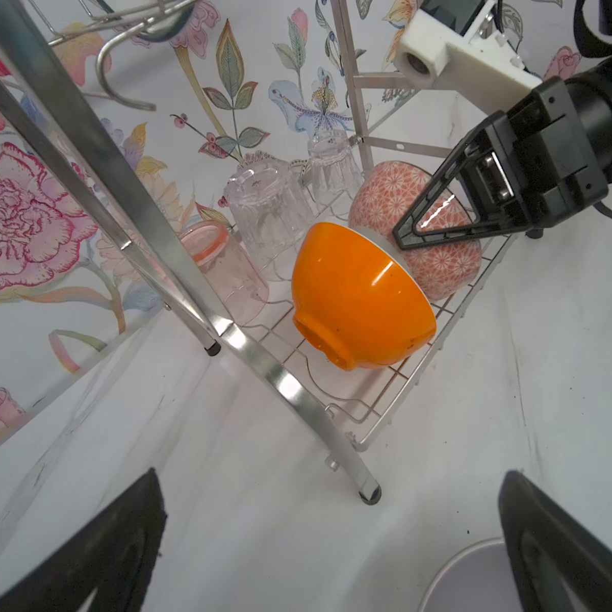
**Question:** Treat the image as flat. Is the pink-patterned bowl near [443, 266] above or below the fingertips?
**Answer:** The pink-patterned bowl near [443, 266] appears above the fingertips in the image.

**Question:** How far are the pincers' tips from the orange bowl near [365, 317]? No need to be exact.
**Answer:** Distance is 13 centimeters.

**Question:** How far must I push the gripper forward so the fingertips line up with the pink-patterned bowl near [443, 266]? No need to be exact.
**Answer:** 16 centimeters ahead.

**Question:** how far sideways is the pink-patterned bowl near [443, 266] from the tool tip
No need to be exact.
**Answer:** For the pink-patterned bowl near [443, 266]: 8 centimeters right.

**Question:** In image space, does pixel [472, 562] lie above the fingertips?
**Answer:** No.

